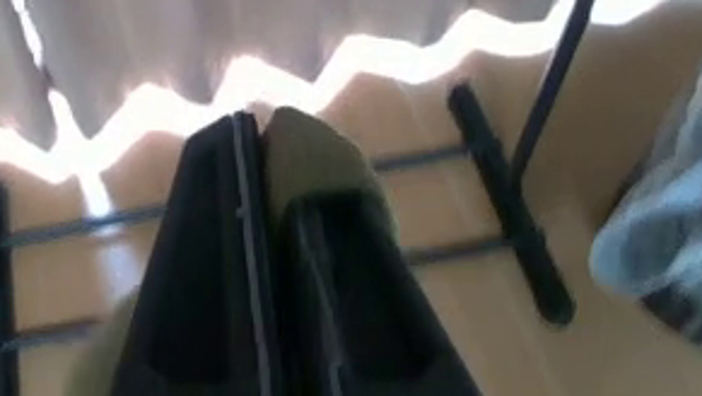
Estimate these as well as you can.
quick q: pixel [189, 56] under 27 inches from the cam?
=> no
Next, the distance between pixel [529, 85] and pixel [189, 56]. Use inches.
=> about 21.5 inches
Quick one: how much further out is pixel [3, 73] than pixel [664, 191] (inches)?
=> about 12.0 inches
